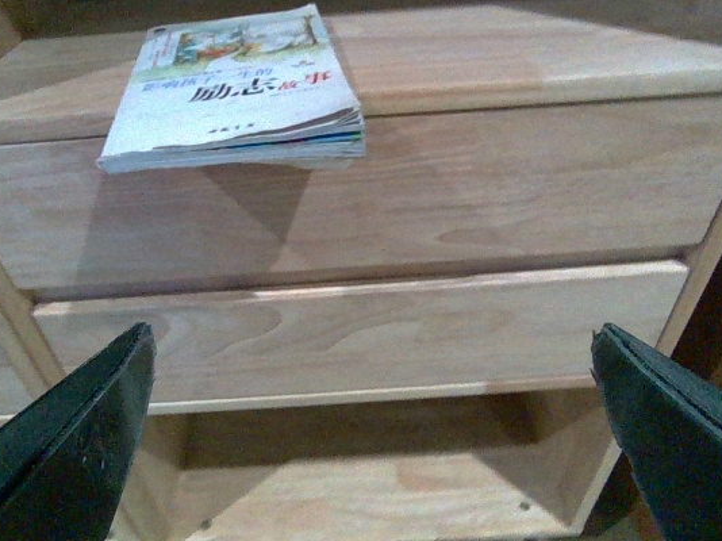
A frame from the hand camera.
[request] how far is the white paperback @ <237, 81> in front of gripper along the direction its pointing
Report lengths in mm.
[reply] 259 mm
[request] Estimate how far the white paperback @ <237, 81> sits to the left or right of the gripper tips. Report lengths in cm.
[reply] left: 6 cm
